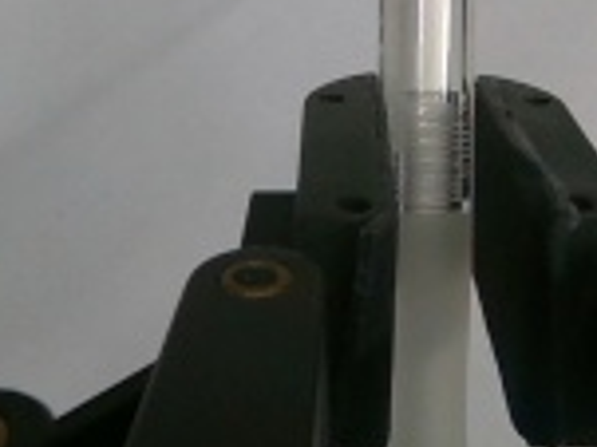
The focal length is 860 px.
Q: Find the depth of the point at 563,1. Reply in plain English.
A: Roughly 22.5 cm from the viewpoint.
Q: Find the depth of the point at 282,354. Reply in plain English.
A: Roughly 6.6 cm from the viewpoint.
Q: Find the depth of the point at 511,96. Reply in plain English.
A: Roughly 10.0 cm from the viewpoint.
